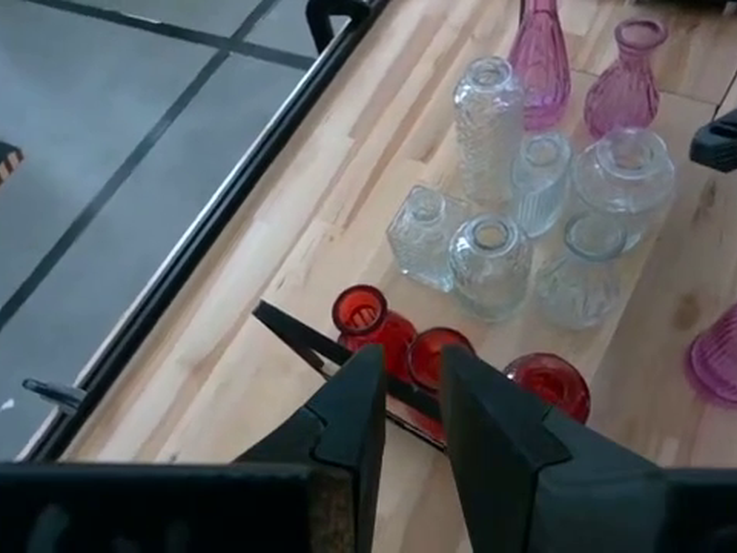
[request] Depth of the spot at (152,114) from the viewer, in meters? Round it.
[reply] 2.1
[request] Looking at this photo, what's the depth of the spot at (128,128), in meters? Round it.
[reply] 2.1
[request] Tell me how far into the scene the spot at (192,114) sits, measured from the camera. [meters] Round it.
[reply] 2.0
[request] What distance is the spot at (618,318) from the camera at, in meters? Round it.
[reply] 0.4
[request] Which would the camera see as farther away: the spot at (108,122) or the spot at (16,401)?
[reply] spot at (108,122)
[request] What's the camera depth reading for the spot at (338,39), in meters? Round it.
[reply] 0.7
